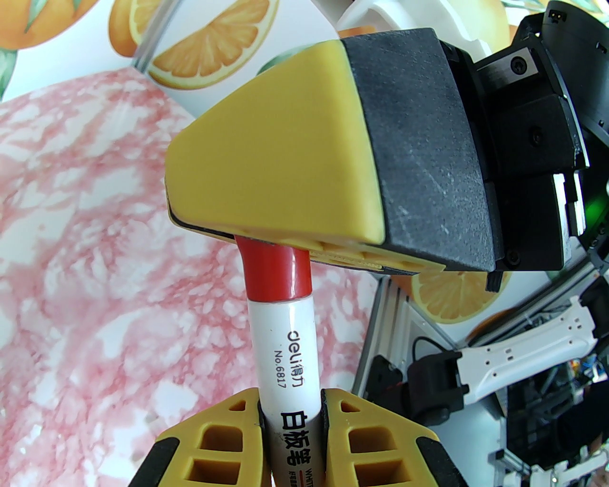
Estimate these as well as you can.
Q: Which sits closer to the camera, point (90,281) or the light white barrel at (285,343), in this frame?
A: light white barrel at (285,343)
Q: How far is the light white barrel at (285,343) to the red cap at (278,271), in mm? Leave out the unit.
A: 17
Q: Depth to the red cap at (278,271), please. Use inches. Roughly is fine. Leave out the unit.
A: 3
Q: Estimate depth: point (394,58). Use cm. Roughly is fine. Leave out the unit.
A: 5
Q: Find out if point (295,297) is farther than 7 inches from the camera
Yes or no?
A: No
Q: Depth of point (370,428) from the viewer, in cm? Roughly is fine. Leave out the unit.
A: 7
